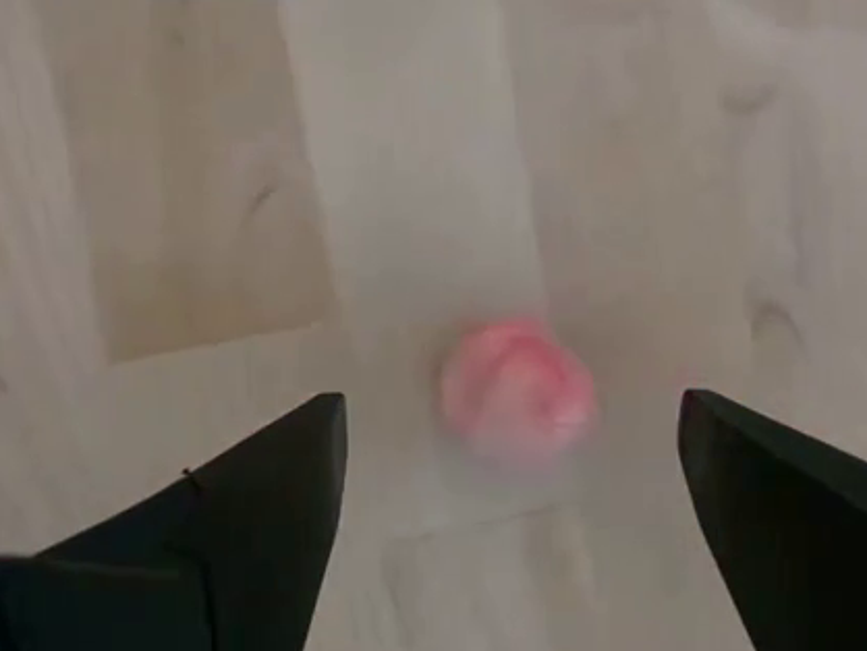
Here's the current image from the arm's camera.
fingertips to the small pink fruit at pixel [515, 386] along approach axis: 2.4 centimetres.
